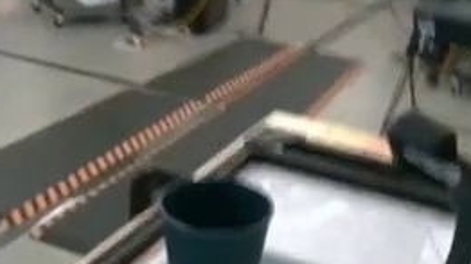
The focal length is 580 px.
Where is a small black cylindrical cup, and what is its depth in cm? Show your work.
Position in the image: (216, 212)
Edge pixels: (168, 260), (259, 260)
Apparent size = 259 - 168 = 91 px
Actual size ~ 6.6 cm
Distance from the camera = focal length * actual size / apparent size = 580 * 6.6 / 91 = 42.1 cm
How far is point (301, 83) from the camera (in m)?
3.601
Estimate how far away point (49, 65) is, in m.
3.552
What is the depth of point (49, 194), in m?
2.281
